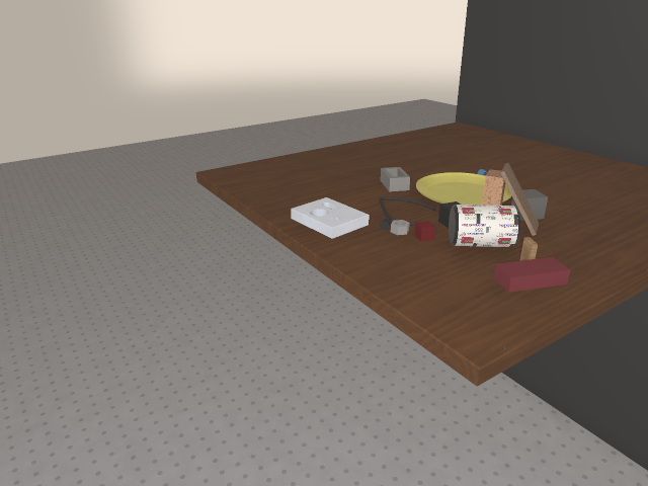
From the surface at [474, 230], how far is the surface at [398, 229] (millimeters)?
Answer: 145
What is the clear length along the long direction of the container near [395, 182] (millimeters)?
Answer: 61
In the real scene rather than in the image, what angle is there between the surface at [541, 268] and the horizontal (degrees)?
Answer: 2
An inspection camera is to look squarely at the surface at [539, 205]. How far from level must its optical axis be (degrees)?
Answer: 0
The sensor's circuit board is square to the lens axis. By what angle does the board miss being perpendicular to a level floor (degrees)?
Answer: 26
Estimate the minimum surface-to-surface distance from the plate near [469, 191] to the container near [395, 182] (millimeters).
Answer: 15
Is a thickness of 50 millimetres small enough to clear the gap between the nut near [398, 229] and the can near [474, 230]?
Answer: yep
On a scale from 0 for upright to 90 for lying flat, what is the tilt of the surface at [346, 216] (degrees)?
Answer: 89
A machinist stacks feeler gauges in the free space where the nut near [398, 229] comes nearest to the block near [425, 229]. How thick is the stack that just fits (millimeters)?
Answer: 14
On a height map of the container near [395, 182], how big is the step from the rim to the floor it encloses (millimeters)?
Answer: 23
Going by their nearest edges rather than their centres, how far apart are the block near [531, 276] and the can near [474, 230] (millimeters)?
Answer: 66
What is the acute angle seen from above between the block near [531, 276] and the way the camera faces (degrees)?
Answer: 78
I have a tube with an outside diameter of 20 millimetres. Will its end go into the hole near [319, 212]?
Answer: yep
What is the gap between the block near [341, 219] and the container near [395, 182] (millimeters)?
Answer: 168
